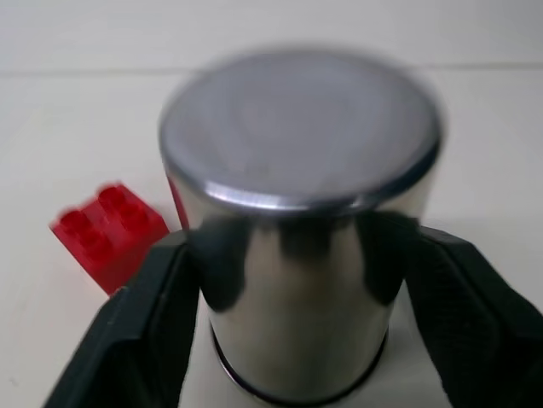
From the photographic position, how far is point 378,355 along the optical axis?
0.320 ft

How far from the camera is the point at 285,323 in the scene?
7.3 centimetres

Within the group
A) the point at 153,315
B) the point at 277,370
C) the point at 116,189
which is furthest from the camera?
the point at 116,189

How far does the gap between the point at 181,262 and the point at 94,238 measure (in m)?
0.056

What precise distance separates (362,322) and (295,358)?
18mm

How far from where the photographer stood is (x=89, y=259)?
10.7 cm

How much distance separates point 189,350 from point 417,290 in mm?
55

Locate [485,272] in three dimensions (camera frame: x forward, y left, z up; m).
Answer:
(0.066, -0.042, -0.014)

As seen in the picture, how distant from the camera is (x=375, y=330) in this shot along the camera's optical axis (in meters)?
0.086

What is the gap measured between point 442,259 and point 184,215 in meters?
0.054

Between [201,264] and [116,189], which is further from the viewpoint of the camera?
[116,189]

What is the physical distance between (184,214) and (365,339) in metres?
0.055

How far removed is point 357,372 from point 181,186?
0.070m

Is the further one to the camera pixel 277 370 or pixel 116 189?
pixel 116 189

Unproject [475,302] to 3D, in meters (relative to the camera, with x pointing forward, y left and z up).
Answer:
(0.062, -0.037, -0.018)

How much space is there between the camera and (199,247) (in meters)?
0.069

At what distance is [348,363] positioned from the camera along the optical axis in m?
0.086

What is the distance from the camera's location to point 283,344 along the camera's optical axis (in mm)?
77

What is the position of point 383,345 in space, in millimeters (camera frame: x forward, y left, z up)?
(98, -33, -41)

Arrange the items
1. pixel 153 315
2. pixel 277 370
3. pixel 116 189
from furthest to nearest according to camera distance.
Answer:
pixel 116 189 → pixel 277 370 → pixel 153 315

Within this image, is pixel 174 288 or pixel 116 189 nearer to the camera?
pixel 174 288

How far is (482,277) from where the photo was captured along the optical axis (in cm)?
6.5

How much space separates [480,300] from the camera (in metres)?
0.061
